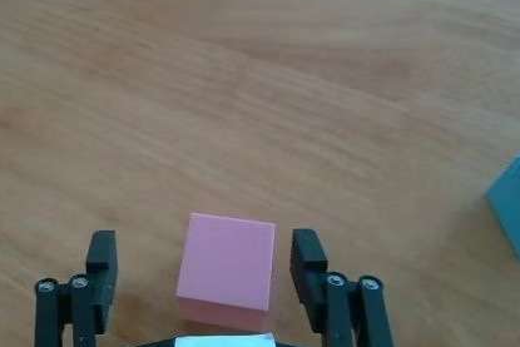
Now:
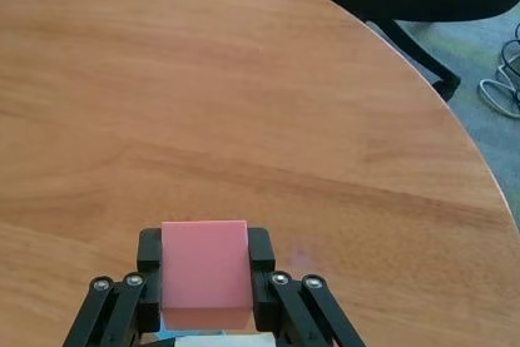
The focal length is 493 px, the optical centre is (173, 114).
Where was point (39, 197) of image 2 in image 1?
[325, 46]
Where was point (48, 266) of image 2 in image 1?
[345, 117]
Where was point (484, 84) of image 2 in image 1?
out of view
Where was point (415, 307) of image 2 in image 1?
out of view
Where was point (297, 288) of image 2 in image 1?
on the gripper
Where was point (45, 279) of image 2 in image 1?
[343, 131]
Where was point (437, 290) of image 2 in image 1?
out of view
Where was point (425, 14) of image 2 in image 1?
out of view
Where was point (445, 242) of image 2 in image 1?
out of view
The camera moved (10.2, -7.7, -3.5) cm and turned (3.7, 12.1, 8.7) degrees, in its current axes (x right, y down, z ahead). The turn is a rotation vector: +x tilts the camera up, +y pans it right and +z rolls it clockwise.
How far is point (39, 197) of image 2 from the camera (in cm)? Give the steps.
Same point in image 1: (325, 46)
Lens distortion: small
Without the rotation = (325, 46) rotated by (-3.7, -12.1, -8.7) degrees = (207, 67)
Shift in x = 207 - 39 = 168 px
Pixels from centre = 207 - 173 = 34 px
Depth = (focal length * move right - pixels from centre * move ahead) / shift = (493 * 10.2 - 34 * (-3.5)) / 168 = (5028.6 - (-119)) / 168 = 5147.6 / 168 = 30.6 cm
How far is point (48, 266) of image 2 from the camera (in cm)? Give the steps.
Same point in image 1: (345, 117)
Lens distortion: small
Without the rotation = (345, 117) rotated by (-3.7, -12.1, -8.7) degrees = (236, 131)
Shift in x = 236 - 48 = 188 px
Pixels from centre = 236 - 173 = 63 px
Depth = (focal length * move right - pixels from centre * move ahead) / shift = (493 * 10.2 - 63 * (-3.5)) / 188 = (5028.6 - (-220.5)) / 188 = 5249.1 / 188 = 27.9 cm
